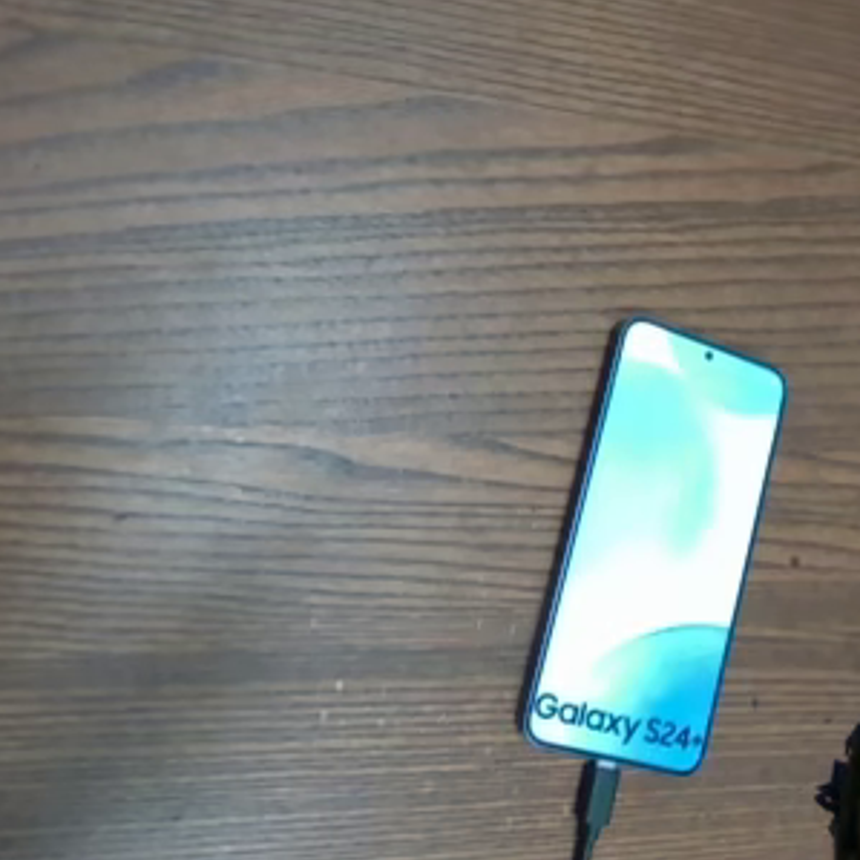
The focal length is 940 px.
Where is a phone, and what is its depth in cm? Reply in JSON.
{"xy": [654, 553], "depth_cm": 33.9}
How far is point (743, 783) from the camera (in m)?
0.360
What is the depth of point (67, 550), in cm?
28.5
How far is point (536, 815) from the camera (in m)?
0.332
